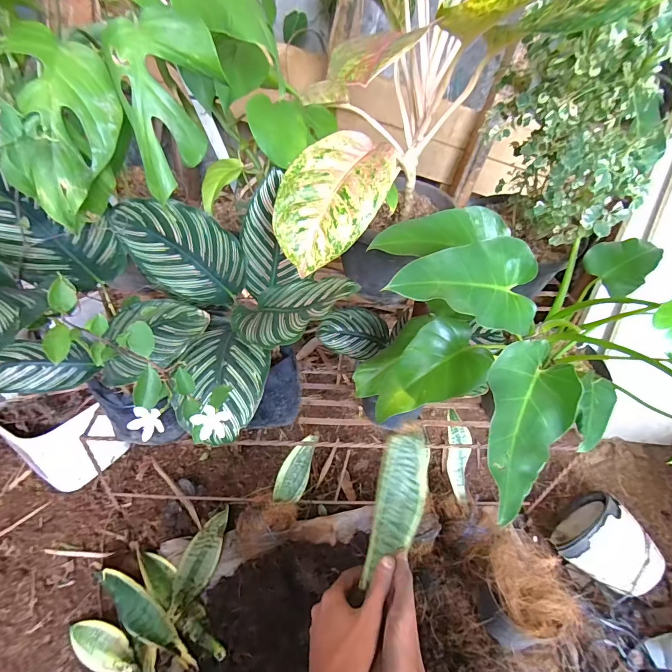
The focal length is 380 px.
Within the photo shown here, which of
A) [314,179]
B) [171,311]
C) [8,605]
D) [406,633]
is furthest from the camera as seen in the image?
[8,605]

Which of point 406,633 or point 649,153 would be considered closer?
point 406,633

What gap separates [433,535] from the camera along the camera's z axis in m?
0.804

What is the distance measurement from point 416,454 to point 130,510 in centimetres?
76.8

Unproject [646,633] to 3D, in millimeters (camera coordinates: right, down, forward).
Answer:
(641, 616, 778)

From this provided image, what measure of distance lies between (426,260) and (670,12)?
0.281 meters

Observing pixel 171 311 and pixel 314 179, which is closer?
pixel 314 179

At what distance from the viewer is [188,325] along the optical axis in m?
0.536

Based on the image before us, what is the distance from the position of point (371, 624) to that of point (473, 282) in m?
0.365

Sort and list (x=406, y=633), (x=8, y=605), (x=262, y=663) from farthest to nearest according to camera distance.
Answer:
(x=8, y=605) → (x=262, y=663) → (x=406, y=633)

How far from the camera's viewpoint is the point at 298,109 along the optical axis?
53.1cm

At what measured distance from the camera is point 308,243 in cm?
48.6

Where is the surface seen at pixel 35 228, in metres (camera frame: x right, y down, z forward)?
(-0.364, -0.130, 0.457)

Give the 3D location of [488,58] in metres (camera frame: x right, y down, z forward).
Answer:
(0.198, -0.362, 0.491)

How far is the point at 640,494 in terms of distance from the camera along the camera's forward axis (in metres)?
1.041

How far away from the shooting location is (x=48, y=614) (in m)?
0.726

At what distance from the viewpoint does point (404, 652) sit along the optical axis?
0.355 meters

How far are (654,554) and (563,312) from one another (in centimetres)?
58.0

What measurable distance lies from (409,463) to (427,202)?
0.535m

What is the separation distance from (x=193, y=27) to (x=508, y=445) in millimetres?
497

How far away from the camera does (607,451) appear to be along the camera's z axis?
1.131 metres

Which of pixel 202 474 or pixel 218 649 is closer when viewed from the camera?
pixel 218 649

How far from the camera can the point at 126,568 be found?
2.476 feet
